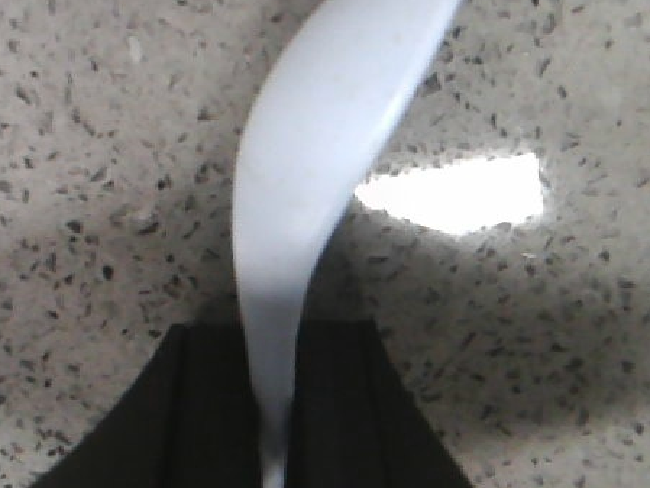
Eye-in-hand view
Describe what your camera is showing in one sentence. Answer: A pale, smooth utensil with a wide curved part and a narrow end extends from between dark gripper fingers, above a speckled grey surface with a bright reflection on it.
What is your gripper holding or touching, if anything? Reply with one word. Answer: Utensil
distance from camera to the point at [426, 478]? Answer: around 3.2 in
